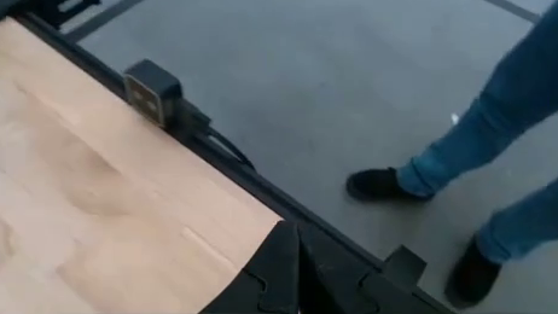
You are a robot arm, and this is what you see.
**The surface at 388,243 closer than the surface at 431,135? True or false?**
True.

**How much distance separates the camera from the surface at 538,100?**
Approximately 88 cm.

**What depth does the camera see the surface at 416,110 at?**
Approximately 147 cm.

